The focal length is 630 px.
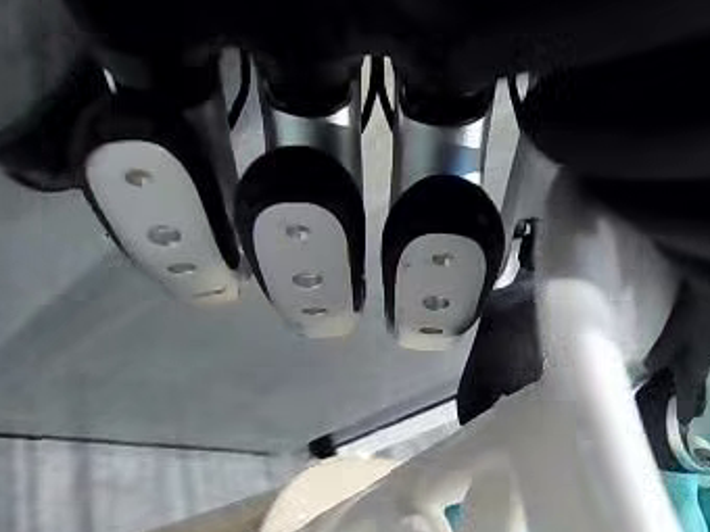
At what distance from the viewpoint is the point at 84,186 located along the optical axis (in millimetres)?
103

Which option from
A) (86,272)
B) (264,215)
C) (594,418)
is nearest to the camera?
(594,418)

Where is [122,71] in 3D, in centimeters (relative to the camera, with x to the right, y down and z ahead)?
(-2.9, -2.4, 9.1)

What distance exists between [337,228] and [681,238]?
0.05 metres

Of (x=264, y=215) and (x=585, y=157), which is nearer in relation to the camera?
(x=585, y=157)

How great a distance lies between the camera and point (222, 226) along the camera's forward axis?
113 mm

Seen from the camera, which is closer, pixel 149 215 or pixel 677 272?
pixel 677 272

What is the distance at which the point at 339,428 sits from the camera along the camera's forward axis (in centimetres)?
91.2

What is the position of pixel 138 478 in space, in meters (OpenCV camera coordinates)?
(-0.258, 0.259, 0.784)

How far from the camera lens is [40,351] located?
0.54 metres

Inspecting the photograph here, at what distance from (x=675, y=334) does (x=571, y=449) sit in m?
0.03

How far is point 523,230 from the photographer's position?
133mm

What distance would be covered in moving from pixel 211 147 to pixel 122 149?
0.01 m

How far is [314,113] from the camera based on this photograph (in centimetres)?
10.5

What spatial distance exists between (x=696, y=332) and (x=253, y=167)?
6.8 centimetres

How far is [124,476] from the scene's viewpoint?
77.1cm

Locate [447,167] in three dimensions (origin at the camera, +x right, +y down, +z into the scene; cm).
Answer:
(1.5, -1.6, 10.7)

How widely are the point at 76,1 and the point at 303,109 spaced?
3.4 cm

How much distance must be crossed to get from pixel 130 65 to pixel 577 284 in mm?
61

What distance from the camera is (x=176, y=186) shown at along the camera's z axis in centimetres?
10.1

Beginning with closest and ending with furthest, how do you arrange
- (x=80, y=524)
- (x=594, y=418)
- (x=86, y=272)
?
(x=594, y=418)
(x=86, y=272)
(x=80, y=524)

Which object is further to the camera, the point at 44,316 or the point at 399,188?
the point at 44,316

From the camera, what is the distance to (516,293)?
13.0cm
